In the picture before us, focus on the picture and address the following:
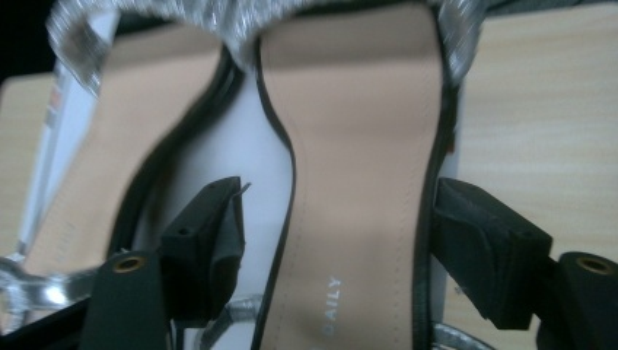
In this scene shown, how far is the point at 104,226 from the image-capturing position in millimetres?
149

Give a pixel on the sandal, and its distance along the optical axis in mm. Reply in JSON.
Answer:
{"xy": [356, 181], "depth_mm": 128}

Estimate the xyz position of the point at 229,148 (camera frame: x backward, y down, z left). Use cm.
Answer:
(-17.5, -1.5, 4.4)

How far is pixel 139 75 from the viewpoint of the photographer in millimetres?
175

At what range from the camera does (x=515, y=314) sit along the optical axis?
0.07 m

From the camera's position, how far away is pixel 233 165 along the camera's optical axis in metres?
0.17

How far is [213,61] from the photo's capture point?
16.2 centimetres

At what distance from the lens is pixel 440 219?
0.09 meters

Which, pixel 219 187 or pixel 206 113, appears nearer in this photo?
pixel 219 187

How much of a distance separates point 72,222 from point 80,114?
34.9 centimetres

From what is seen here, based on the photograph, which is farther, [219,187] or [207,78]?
[207,78]

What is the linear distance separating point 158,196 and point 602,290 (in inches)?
7.37

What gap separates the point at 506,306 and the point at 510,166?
0.24 meters

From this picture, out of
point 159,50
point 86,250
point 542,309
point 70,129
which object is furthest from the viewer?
point 70,129

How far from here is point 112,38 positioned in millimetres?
182

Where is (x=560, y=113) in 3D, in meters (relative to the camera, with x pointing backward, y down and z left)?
(-0.261, -0.051, -0.209)

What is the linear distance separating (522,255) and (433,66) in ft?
0.28

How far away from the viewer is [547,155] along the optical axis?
0.855 ft
